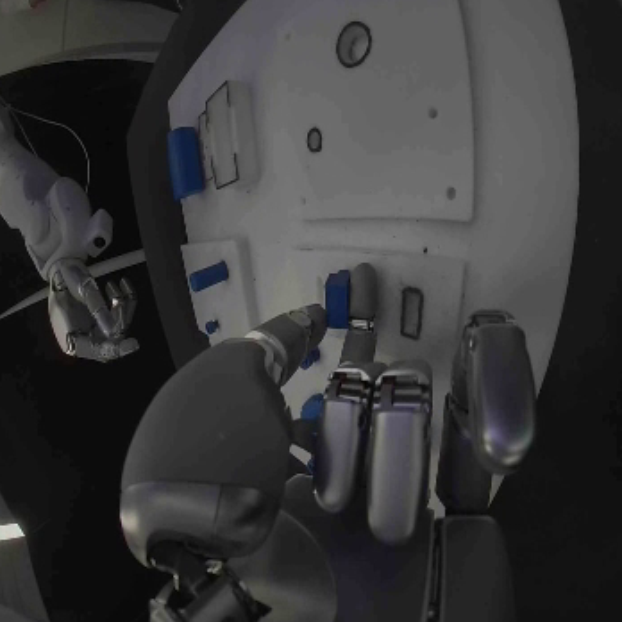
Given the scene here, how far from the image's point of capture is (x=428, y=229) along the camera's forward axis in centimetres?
11.7

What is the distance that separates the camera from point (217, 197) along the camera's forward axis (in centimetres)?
23.8

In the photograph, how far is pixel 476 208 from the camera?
98 millimetres

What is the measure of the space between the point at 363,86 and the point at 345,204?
0.054m

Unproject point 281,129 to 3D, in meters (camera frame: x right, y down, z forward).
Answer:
(-0.021, -0.106, 0.161)

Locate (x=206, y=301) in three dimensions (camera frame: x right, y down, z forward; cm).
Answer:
(-13.2, -1.1, 29.3)

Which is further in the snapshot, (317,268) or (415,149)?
(317,268)

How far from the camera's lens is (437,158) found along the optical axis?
9.7cm

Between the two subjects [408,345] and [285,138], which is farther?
[285,138]

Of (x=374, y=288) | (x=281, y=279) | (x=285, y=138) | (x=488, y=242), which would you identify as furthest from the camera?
(x=281, y=279)

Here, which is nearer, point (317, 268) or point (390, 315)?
point (390, 315)

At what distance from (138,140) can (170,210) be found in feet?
0.676

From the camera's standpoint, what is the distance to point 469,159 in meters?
0.088

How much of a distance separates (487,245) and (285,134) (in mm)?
140

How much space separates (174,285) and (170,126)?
0.233 m

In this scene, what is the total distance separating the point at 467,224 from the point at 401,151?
1.68 inches

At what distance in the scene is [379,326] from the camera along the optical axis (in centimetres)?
14.4

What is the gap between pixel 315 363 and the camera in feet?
0.668

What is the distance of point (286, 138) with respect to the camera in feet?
0.524

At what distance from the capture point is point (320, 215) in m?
0.150

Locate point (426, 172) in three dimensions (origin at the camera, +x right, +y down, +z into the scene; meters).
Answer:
(0.054, -0.053, 0.103)

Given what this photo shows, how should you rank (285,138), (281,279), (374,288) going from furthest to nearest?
(281,279) > (285,138) > (374,288)

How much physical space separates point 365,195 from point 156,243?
1.557ft
